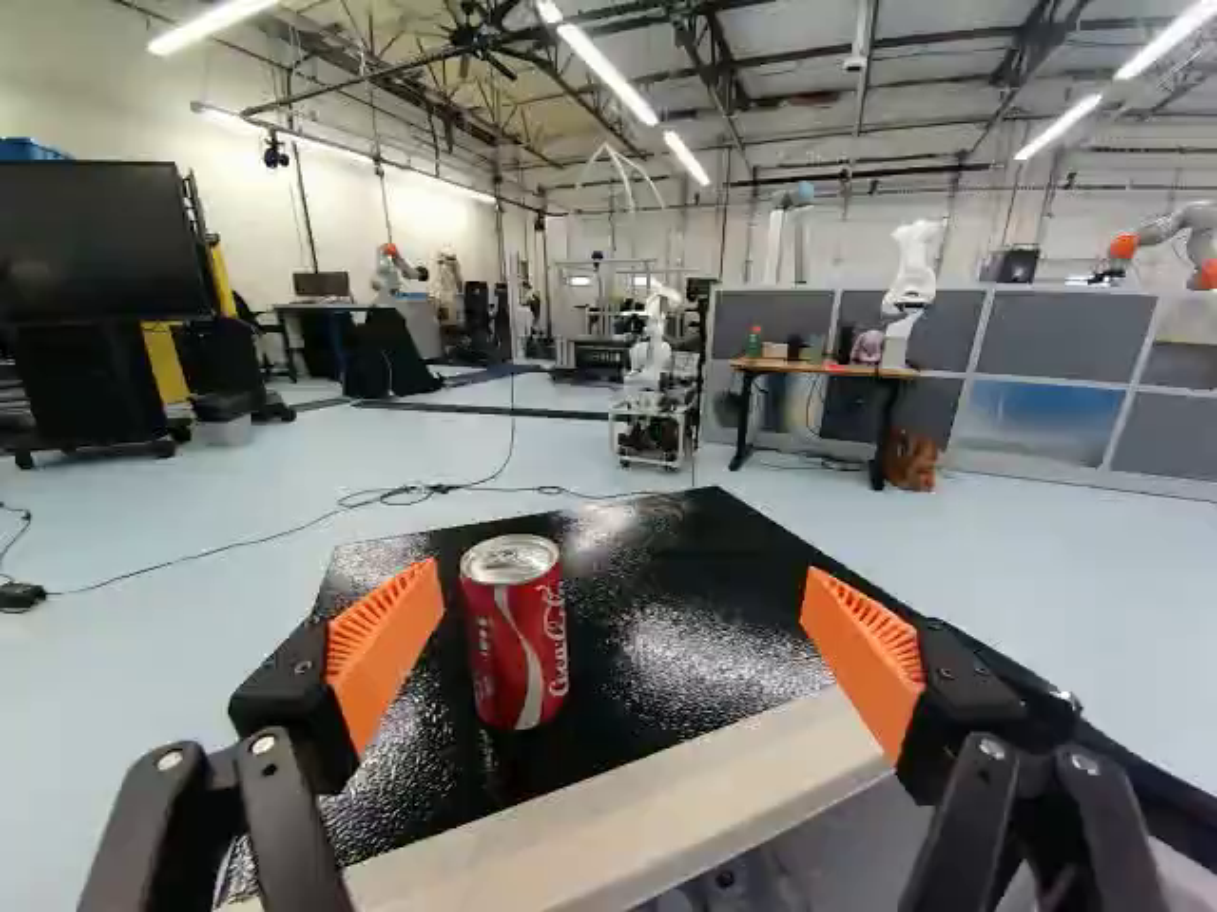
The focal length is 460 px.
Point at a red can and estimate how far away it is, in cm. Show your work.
Location: (518, 639)
Edges: (467, 636), (566, 628)
Apparent size = sqrt((566 - 467)^2 + (636 - 628)^2) = 99 px
True size ≈ 6.6 cm
Depth = focal length * true size / apparent size = 460 * 6.6 / 99 = 30.7 cm
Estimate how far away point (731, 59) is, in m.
5.928
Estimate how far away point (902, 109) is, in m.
6.637
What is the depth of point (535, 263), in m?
8.305
